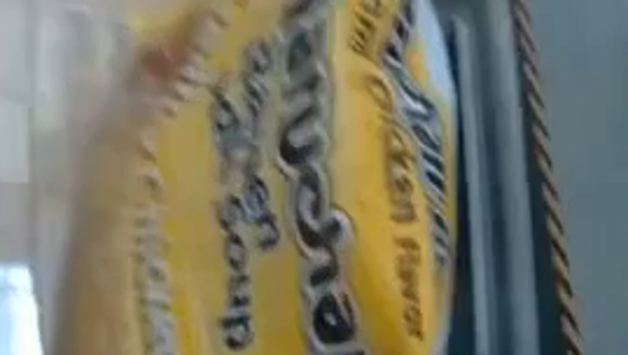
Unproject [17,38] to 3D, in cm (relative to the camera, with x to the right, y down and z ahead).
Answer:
(-8.2, -3.8, 22.1)

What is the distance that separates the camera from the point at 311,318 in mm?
121

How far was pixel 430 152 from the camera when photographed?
0.426 ft

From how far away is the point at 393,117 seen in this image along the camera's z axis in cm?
12.8

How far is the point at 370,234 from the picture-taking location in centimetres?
11.6

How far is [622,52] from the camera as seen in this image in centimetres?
134.1

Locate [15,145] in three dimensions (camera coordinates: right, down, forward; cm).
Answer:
(-8.0, -0.8, 21.0)

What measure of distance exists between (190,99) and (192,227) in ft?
0.100

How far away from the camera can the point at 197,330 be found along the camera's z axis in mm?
141

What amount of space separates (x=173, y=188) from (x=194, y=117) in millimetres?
15

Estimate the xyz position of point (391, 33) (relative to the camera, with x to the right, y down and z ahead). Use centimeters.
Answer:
(1.4, -2.4, 13.5)

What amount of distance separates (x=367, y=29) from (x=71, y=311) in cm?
11.7

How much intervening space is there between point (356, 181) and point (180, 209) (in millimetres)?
49

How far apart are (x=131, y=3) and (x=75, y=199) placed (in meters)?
0.066

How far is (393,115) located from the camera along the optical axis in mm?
128

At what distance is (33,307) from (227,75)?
3.43 inches

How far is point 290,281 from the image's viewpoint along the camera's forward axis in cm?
12.6

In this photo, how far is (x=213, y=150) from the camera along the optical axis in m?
0.153
